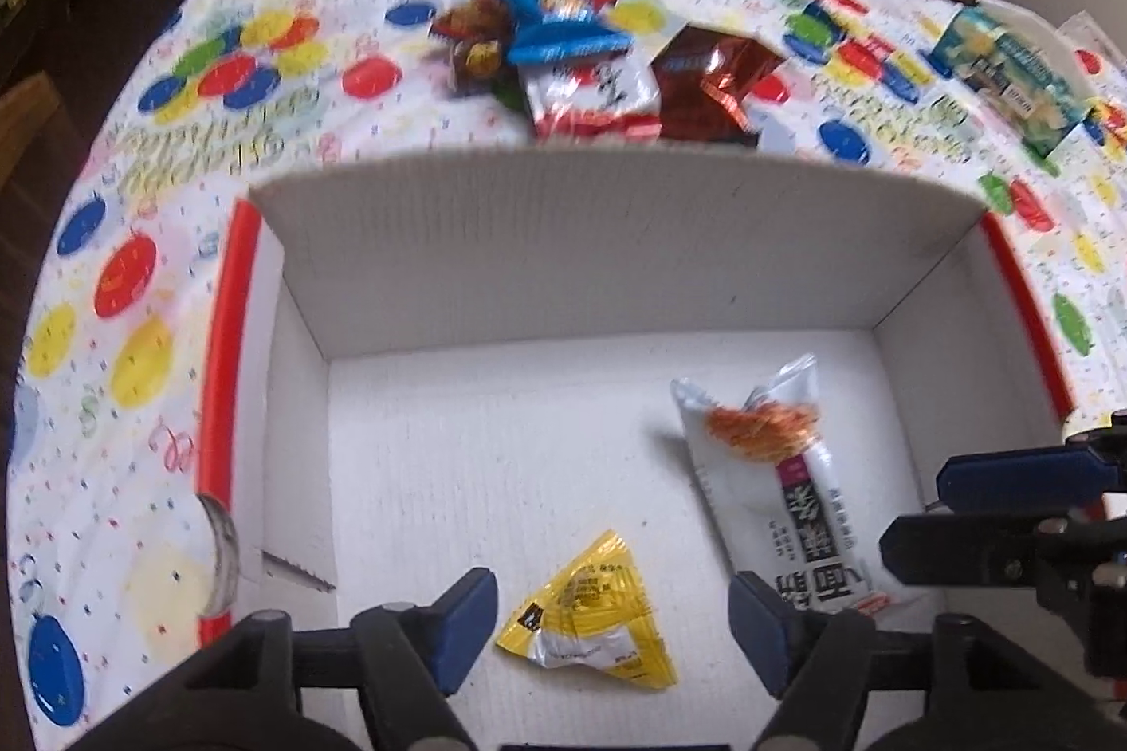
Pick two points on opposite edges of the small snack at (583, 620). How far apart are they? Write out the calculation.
Real span: about 5.0 cm
Endpoints: (550, 581), (637, 684)
Apparent span = sqrt((637 - 550)^2 + (684 - 581)^2) = 135 px
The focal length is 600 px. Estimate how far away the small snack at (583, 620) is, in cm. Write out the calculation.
Depth = focal length * real span / apparent span = 600 * 5.0 / 135 = 22.2 cm
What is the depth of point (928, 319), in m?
0.250
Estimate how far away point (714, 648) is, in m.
0.227
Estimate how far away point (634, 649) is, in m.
0.197
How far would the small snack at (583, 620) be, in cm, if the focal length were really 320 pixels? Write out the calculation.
Depth = focal length * real span / apparent span = 320 * 5.0 / 135 = 11.9 cm
